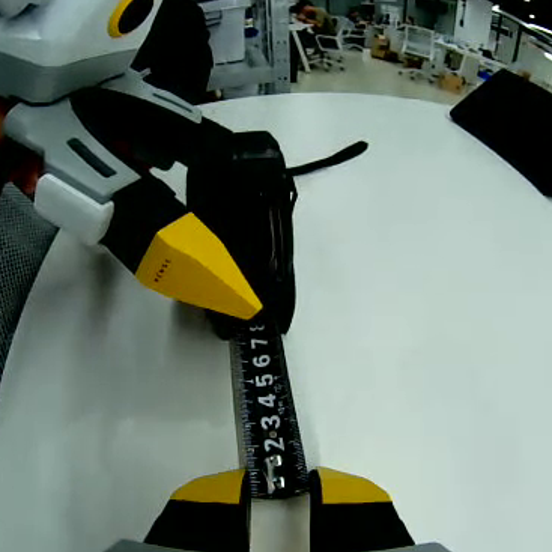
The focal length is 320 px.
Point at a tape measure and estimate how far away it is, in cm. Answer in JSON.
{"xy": [269, 438], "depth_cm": 11.4}
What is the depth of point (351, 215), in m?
0.22
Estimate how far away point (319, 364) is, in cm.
15.8
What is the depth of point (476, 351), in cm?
15.6
